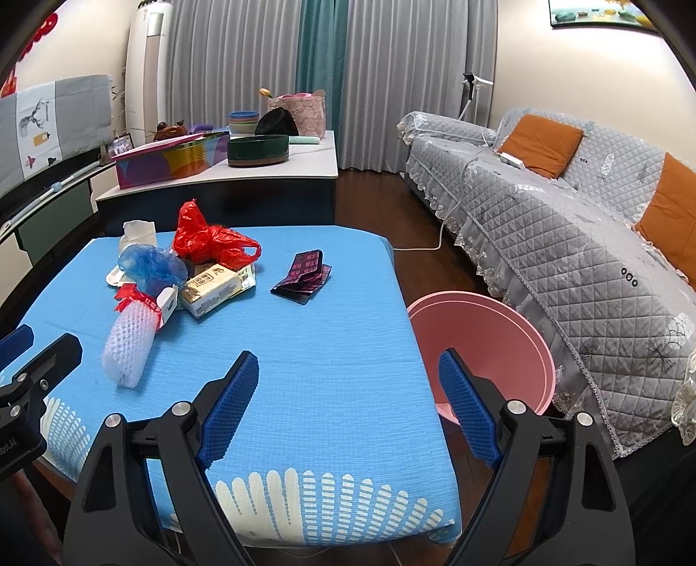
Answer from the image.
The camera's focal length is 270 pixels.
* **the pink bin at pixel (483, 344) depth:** 425 millimetres
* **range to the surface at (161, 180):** 436 millimetres
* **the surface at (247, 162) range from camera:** 482 millimetres
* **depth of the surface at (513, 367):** 373 millimetres
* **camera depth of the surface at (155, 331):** 235 millimetres
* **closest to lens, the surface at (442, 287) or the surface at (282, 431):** the surface at (282, 431)
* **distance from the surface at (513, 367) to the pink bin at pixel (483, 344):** 72 millimetres
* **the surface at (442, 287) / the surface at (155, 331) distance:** 865 millimetres
